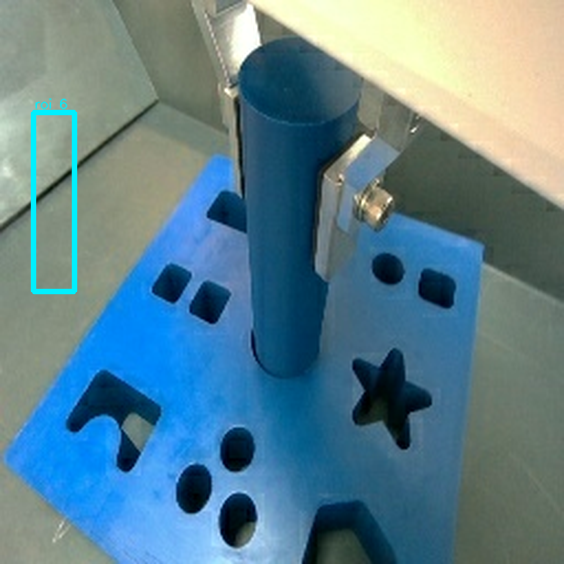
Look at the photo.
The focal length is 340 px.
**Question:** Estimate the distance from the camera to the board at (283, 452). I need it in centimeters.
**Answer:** about 18.2 cm

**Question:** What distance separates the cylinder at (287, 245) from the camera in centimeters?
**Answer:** about 13.4 cm

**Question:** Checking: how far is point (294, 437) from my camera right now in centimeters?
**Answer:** about 18.6 cm

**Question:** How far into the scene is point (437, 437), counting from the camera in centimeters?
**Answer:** about 18.2 cm

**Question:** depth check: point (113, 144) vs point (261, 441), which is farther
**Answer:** point (113, 144)

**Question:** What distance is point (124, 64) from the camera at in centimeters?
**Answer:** about 43.0 cm

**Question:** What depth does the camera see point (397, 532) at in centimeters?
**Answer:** about 16.2 cm

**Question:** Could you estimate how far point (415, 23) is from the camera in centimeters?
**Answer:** about 6.6 cm

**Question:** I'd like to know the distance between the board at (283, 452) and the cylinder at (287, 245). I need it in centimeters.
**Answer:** about 9.2 cm

